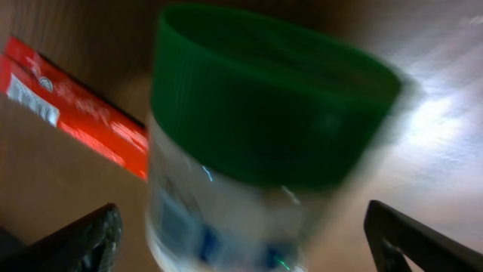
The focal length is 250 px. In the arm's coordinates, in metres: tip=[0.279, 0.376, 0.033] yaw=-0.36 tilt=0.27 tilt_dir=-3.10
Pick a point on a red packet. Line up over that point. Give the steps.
Red packet: at (35, 85)
Going straight down, the gripper lands at: (259, 159)
Offset right in the image: about -0.122 m
Offset up in the image: about 0.034 m
Image right, in the arm's axes = (cos(yaw), sin(yaw)) = (cos(-0.36), sin(-0.36)) = (0.936, -0.352)
Image up, in the arm's axes = (-sin(yaw), cos(yaw)) = (0.352, 0.936)
Move = offset right * image right + offset up * image up = -0.122 * (0.936, -0.352) + 0.034 * (0.352, 0.936) = (-0.102, 0.075) m
New position = tip + move = (0.279, 0.376) + (-0.102, 0.075) = (0.177, 0.451) m
Distance to move = sqrt((-0.102)^2 + 0.075^2) = 0.127 m
Lined up already (within 0.02 m)? 0.127 >= 0.02, so no
